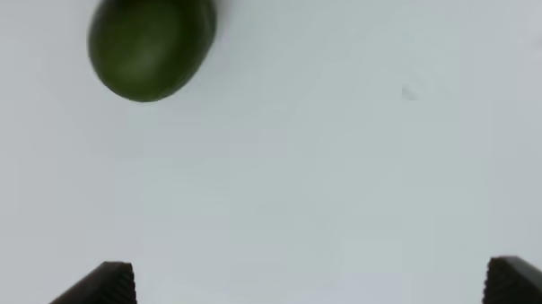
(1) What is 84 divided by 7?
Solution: 12
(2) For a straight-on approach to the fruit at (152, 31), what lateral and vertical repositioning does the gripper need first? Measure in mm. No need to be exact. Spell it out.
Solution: left: sixty-three millimetres, then up: twenty-nine millimetres
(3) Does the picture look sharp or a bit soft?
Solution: A bit soft
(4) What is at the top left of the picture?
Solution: It is a smooth, dark green object with a rounded end, possibly a fruit or vegetable.
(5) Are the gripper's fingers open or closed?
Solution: Open
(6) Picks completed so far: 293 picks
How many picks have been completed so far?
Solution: 293 picks have been completed so far.
